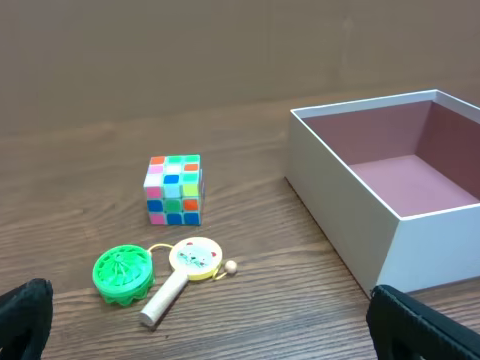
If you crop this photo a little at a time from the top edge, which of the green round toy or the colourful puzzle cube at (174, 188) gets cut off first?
the colourful puzzle cube
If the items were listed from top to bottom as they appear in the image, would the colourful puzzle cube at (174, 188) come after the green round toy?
no
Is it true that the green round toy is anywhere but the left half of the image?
no
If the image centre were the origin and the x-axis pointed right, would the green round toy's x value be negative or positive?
negative
